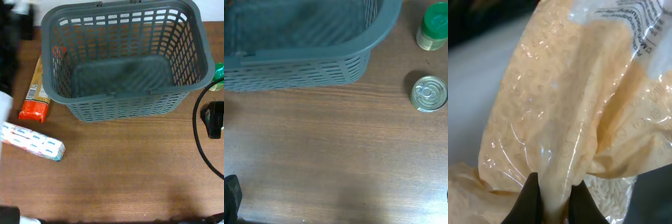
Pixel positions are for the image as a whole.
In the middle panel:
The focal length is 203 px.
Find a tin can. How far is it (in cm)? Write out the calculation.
Pixel: (430, 94)
Edges: (429, 76), (429, 111)
Size in pixels = 111 − 76 = 35 px
Physical size ≈ 7.6 cm
Depth = focal length × physical size / size in pixels = 203 × 7.6 / 35 = 44.1 cm
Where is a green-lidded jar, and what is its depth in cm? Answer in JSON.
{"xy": [435, 26], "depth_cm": 39.3}
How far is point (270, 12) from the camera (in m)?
0.51
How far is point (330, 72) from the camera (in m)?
0.34
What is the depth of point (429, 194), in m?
0.43
